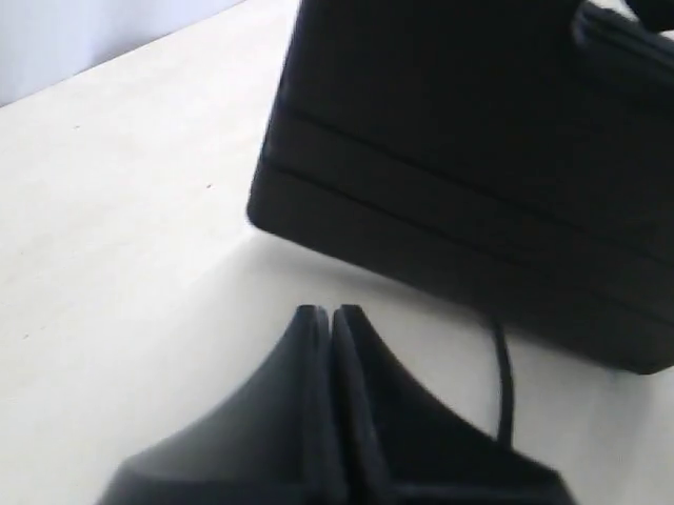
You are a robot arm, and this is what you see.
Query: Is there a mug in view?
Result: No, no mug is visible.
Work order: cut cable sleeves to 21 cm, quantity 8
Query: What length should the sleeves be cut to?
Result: 21 cm
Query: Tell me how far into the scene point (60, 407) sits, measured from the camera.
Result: 277 mm
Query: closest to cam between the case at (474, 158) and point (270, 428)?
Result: point (270, 428)
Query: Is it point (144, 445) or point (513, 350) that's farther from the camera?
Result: point (513, 350)
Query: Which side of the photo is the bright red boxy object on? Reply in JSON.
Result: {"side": "right", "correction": "the boxy object is black, not bright red"}
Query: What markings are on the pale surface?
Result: It has a few small, faint specks scattered on it.
